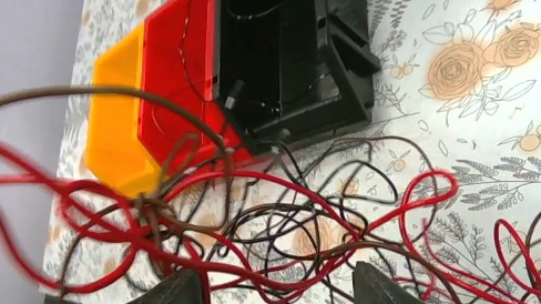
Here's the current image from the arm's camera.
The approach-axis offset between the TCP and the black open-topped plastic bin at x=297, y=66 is 12 in.
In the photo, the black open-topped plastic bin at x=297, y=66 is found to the right of the gripper.
